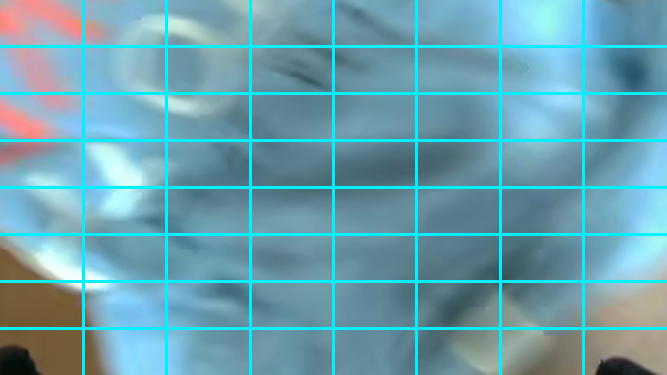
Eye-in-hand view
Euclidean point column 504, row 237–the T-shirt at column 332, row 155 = 6.7 cm
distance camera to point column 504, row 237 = 20.7 cm
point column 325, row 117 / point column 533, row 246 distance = 8.6 cm
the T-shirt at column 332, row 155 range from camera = 20.7 cm
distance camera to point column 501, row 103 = 19.5 cm
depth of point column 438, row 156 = 20.3 cm
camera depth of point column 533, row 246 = 20.6 cm
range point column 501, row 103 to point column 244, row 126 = 9.0 cm
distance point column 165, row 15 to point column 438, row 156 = 10.9 cm
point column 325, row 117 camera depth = 20.5 cm
